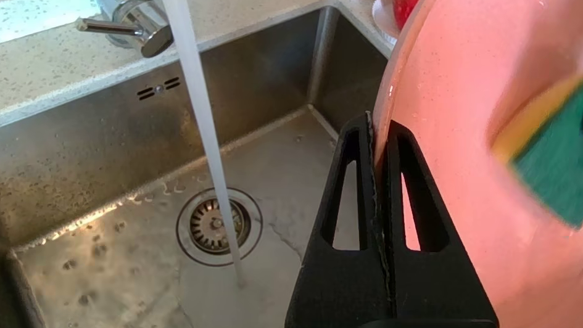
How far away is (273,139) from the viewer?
2.129 feet

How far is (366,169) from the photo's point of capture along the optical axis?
0.105 m

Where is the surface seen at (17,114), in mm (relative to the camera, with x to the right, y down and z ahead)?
(-262, -49, 414)

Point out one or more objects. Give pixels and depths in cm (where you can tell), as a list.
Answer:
- steel sink [92, 137]: 48.5 cm
- chrome faucet [123, 13]: 39.3 cm
- drain [218, 224]
- pink plate [492, 106]: 17.0 cm

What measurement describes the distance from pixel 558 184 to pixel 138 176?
0.524 m

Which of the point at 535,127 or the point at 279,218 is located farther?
the point at 279,218

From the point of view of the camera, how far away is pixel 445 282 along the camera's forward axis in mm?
79

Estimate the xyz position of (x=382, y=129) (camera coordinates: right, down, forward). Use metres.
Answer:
(0.027, -0.010, 0.115)

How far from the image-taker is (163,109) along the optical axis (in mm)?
515

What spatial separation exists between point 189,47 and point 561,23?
0.199 meters

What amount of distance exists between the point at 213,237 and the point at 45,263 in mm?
205

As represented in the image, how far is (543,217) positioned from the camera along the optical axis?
0.192 metres

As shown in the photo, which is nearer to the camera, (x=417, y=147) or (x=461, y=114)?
(x=417, y=147)

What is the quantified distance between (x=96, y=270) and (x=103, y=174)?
12.4cm

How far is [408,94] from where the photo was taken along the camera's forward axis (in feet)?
0.470

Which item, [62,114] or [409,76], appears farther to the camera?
[62,114]

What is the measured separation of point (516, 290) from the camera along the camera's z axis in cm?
18.8

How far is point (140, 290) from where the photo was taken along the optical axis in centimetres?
53.8
